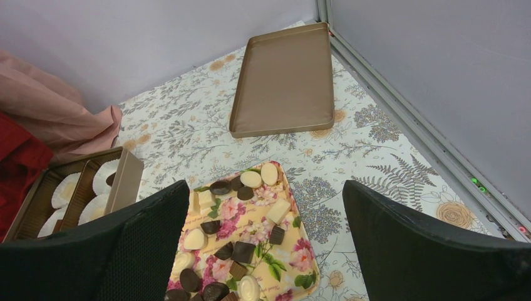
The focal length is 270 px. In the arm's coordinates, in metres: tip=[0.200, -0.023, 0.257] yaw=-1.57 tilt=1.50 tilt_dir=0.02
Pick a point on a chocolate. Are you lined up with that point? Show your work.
Chocolate: pixel (244, 249)
Where the gripper would land if lowered vertically: (318, 276)
Gap right in the picture ≈ -0.098 m
Gap up in the picture ≈ 0.039 m
Picture right, in the arm's axes = (cos(yaw), sin(yaw)) = (cos(-1.57), sin(-1.57)) = (0.001, -1.000)
Picture up, in the arm's axes = (-sin(yaw), cos(yaw)) = (1.000, 0.001)
Move = gap right · picture right + gap up · picture up = -0.098 · (0.001, -1.000) + 0.039 · (1.000, 0.001) = (0.039, 0.098) m
Target = tip + move = (0.200, -0.023) + (0.039, 0.098) = (0.239, 0.075) m
Length of the move = √(0.039² + 0.098²) = 0.105 m
Lined up (within 0.02 m)? 0.105 ≥ 0.02, so no
